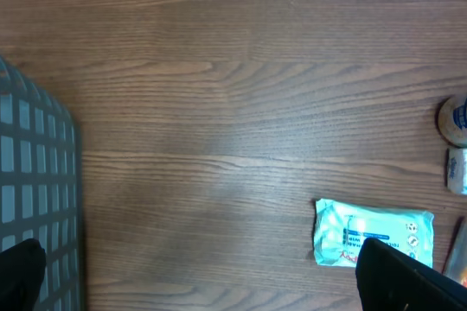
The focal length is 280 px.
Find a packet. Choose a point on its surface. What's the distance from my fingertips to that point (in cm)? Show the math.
Where the fingertips would meet: pixel (189, 255), depth ≈ 9.5 cm
Packet: pixel (349, 223), depth ≈ 31.2 cm
Forward = object depth - fingertip depth = 31.2 - 9.5 = 21.7 cm
Right of the fingertips ≈ 17.7 cm
Down from the fingertips ≈ 4.2 cm
Total distance = √(forward² + right² + down²) = √(21.7² + 17.7² + 4.2²) = 28.3 cm
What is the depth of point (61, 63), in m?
0.383
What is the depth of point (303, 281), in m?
0.333
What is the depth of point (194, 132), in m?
0.360
